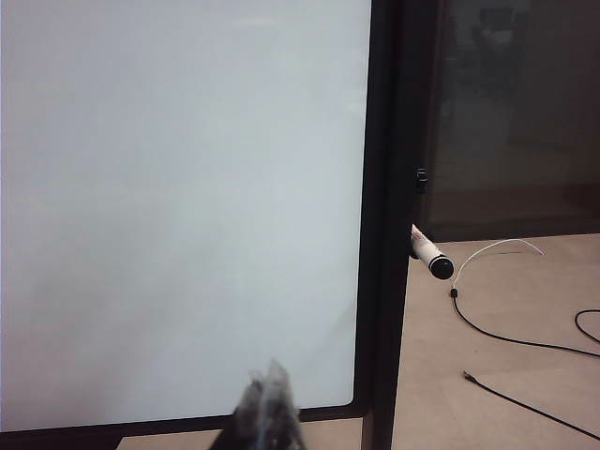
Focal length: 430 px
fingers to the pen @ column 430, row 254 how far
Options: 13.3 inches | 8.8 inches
8.8 inches

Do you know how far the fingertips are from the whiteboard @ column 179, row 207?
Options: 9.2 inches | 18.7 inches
9.2 inches

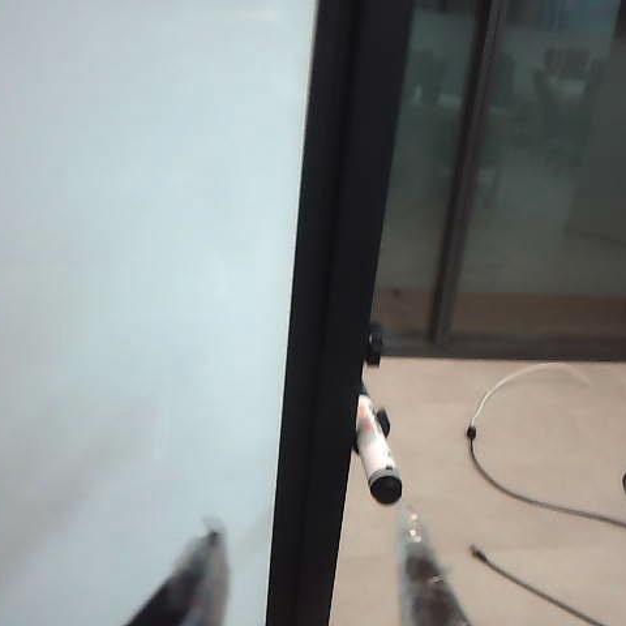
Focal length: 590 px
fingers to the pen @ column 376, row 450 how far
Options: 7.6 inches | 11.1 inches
7.6 inches

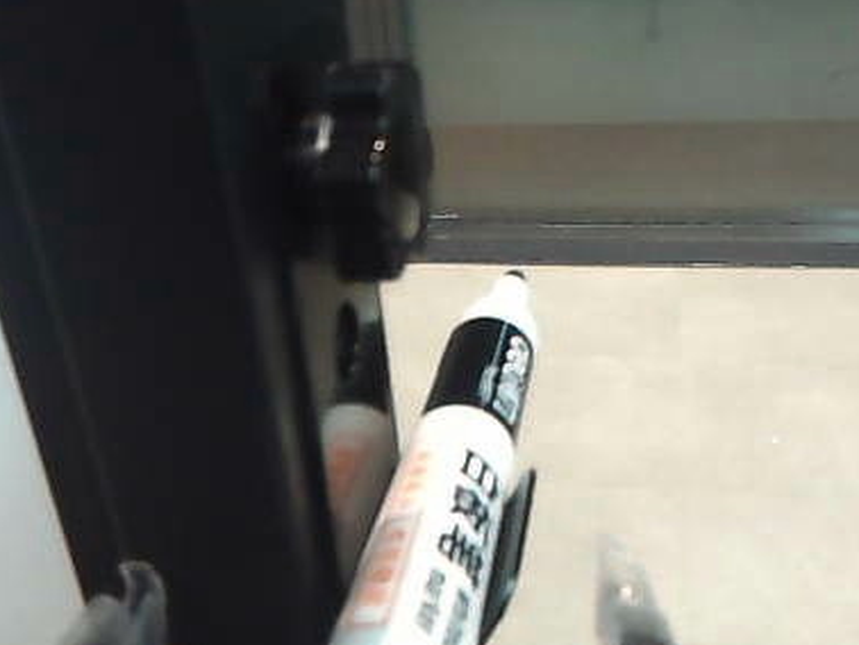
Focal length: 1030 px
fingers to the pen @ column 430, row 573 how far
0.7 inches

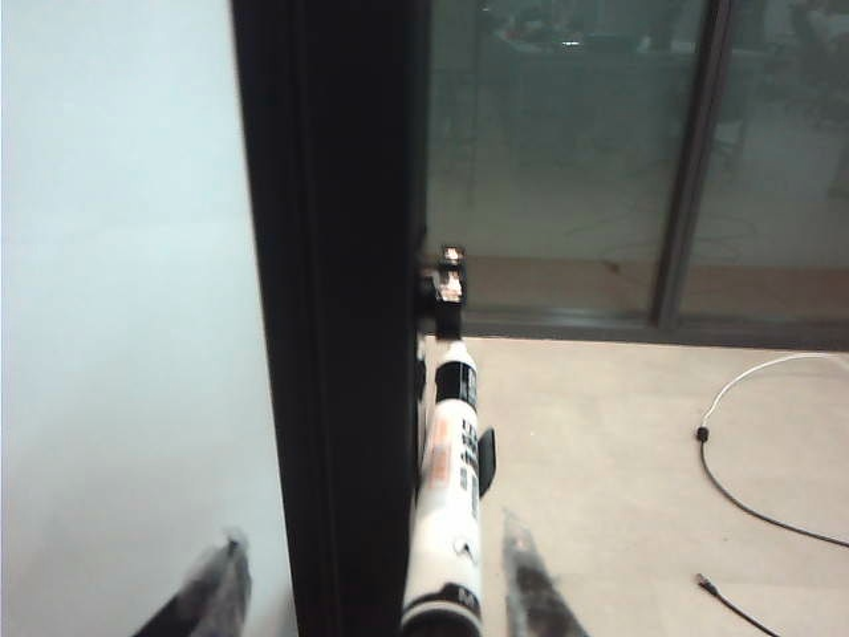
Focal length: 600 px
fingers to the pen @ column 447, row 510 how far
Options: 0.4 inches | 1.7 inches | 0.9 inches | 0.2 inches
1.7 inches

